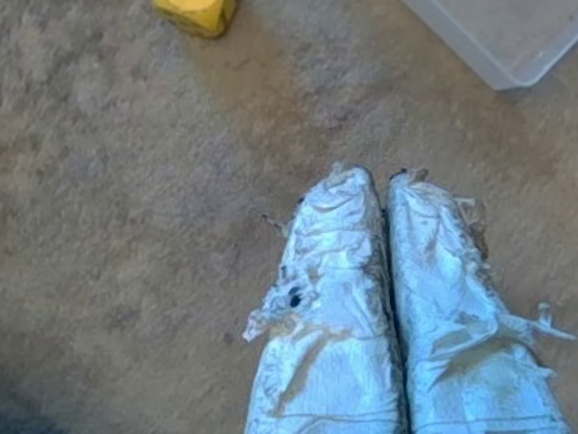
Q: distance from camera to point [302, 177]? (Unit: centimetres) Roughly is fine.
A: 61
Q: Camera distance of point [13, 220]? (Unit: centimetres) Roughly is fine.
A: 61
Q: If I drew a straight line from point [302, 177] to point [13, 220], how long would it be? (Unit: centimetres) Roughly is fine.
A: 22
